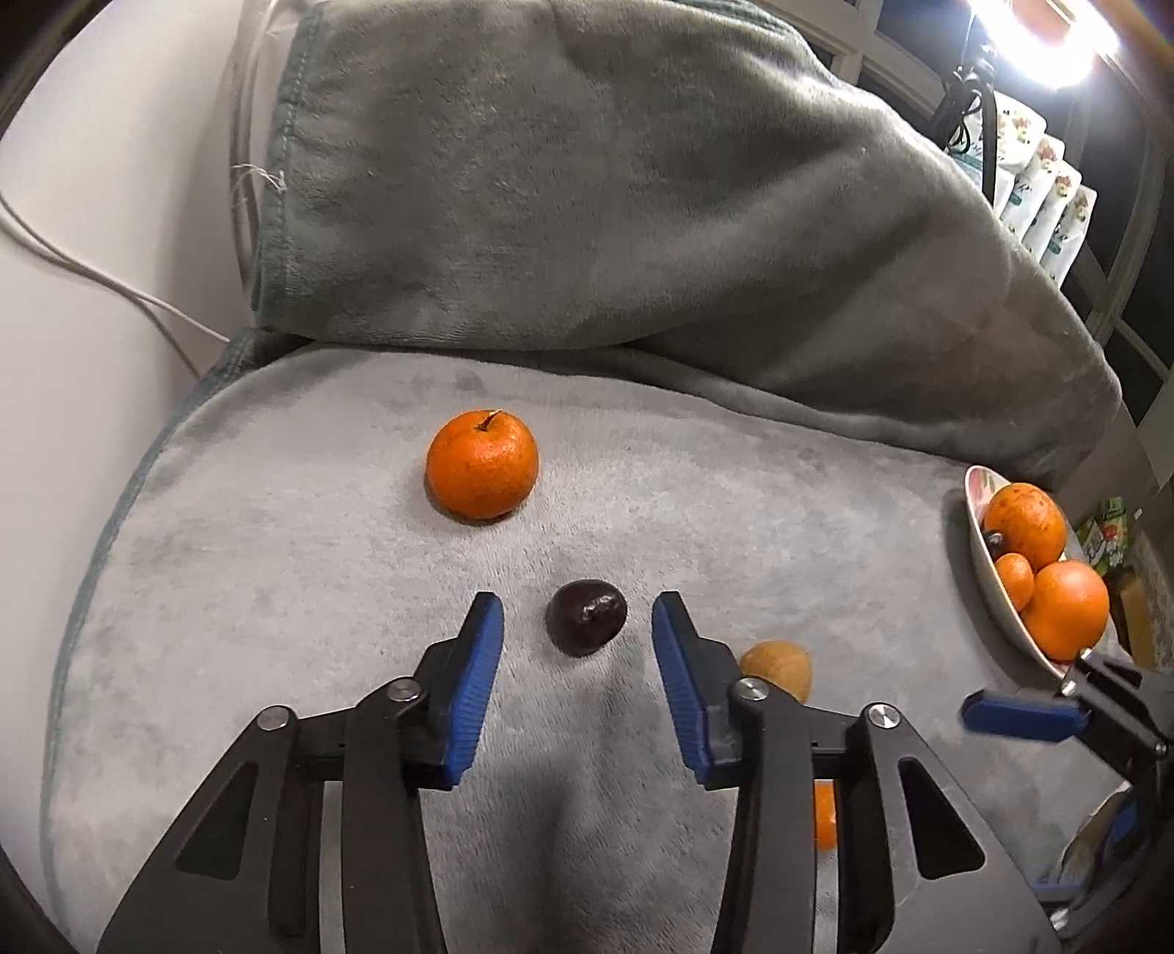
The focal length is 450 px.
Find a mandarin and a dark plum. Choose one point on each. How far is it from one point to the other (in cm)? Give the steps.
Mandarin: at (483, 464), depth ≈ 14.7 cm
Dark plum: at (585, 617), depth ≈ 13.1 cm
Offset in the image plane ≈ 5.7 cm
Depth offset = 14.7 - 13.1 = 1.6 cm
Total distance = √(offset in the image plane² + depth offset²) = √(5.7² + 1.6²) = 5.9 cm
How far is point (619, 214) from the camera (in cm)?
17.3
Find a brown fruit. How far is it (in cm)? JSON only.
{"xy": [778, 666], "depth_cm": 12.4}
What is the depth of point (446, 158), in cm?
15.4
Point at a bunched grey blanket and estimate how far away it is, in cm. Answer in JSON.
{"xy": [624, 191], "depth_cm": 16.6}
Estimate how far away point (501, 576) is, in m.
0.148
